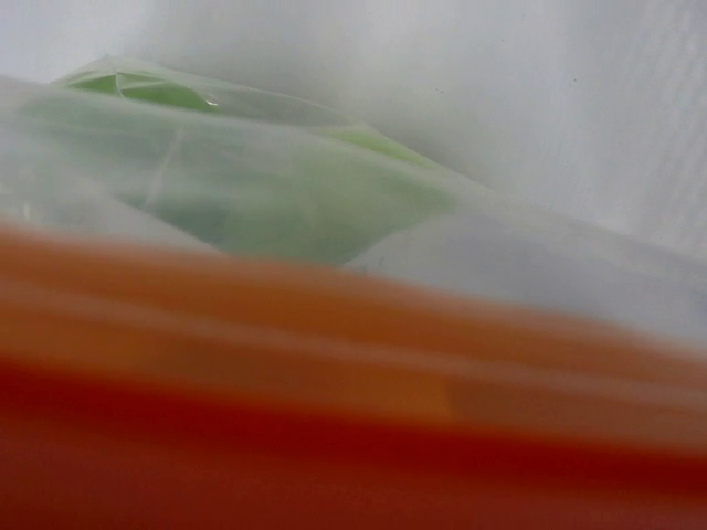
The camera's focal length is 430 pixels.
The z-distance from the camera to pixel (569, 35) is 171 millimeters.
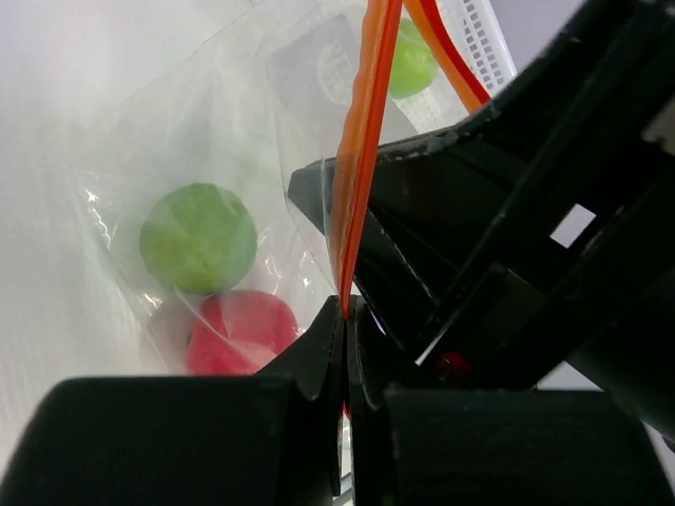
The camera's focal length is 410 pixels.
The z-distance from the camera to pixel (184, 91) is 322 millimeters.
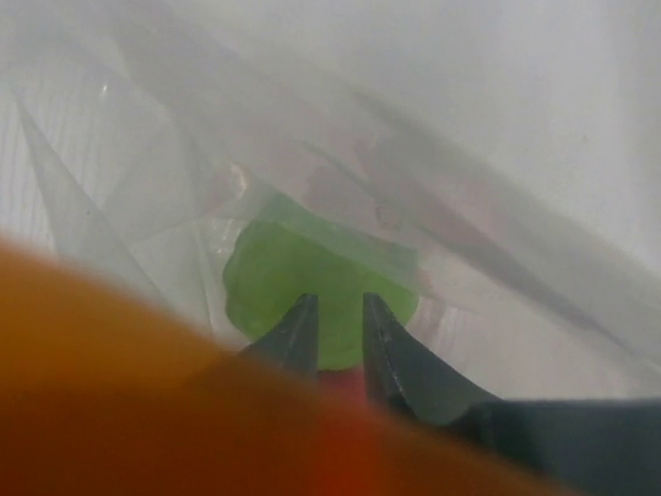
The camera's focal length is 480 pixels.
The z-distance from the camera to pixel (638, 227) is 236 millimeters.
